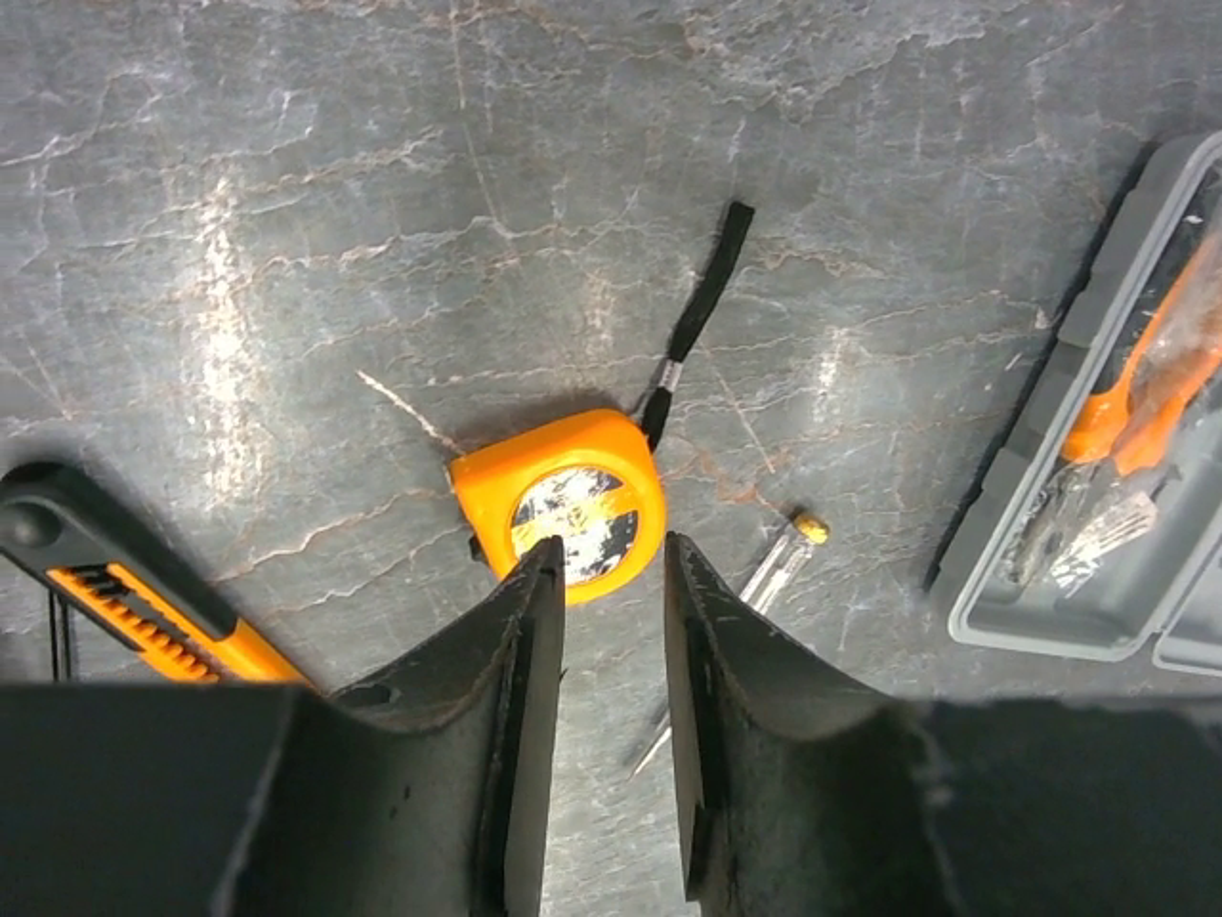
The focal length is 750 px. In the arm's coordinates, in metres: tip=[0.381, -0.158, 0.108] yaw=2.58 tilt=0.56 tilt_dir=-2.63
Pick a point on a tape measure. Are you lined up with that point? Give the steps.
Tape measure: at (575, 478)
Going straight down, the gripper lands at: (529, 420)
Error right in the picture: about 0.010 m
Error up in the picture: about -0.015 m
Picture right, in the arm's axes = (cos(yaw), sin(yaw)) = (cos(2.58), sin(2.58)) = (-0.846, 0.533)
Picture up, in the arm's axes = (-sin(yaw), cos(yaw)) = (-0.533, -0.846)
Move = error right * picture right + error up * picture up = 0.010 * (-0.846, 0.533) + (-0.015) * (-0.533, -0.846) = (0.000, 0.018) m
New position = tip + move = (0.381, -0.158) + (0.000, 0.018) = (0.381, -0.140) m
Length of the move = sqrt(0.000^2 + 0.018^2) = 0.018 m
Lined up (within 0.02 m)? 0.018 < 0.02, so yes
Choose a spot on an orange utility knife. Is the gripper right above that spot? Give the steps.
Orange utility knife: at (65, 530)
Going straight down, the gripper lands at: (529, 420)
Error right in the picture: about -0.124 m
Error up in the picture: about -0.013 m
Picture right, in the arm's axes = (cos(yaw), sin(yaw)) = (cos(2.58), sin(2.58)) = (-0.846, 0.533)
Picture up, in the arm's axes = (-sin(yaw), cos(yaw)) = (-0.533, -0.846)
Move = error right * picture right + error up * picture up = -0.124 * (-0.846, 0.533) + (-0.013) * (-0.533, -0.846) = (0.112, -0.055) m
New position = tip + move = (0.381, -0.158) + (0.112, -0.055) = (0.493, -0.213) m
Length of the move = sqrt(0.112^2 + (-0.055)^2) = 0.125 m
Lined up (within 0.02 m)? 0.125 >= 0.02, so no
